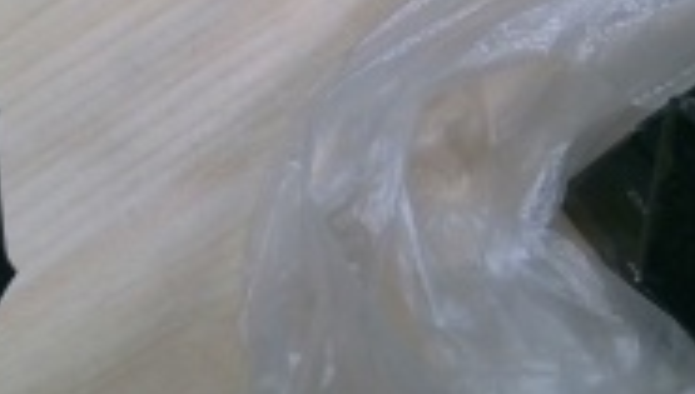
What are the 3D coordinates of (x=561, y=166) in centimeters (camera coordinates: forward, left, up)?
(21.7, -5.4, 0.8)

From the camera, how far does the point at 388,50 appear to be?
0.224 metres

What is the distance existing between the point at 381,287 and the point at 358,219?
1.8 cm

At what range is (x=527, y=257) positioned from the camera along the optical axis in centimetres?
21.1

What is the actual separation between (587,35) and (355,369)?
110mm

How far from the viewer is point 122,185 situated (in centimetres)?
20.7

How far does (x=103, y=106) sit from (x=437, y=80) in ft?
0.295

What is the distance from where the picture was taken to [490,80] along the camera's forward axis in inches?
8.78

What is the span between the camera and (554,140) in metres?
0.219

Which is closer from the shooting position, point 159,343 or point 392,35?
point 159,343

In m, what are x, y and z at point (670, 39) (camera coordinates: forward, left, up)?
(0.227, -0.087, 0.043)

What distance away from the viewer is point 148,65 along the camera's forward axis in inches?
8.49

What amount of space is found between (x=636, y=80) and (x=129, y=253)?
0.459 feet

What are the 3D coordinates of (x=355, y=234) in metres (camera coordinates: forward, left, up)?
(0.209, -0.001, -0.009)

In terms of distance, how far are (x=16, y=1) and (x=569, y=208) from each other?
0.517ft

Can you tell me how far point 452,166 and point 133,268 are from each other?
8.6cm

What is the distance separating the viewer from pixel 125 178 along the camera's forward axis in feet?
0.680

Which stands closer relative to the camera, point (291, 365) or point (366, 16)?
point (291, 365)

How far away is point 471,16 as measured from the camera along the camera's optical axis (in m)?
0.228

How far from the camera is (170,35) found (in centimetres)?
21.9
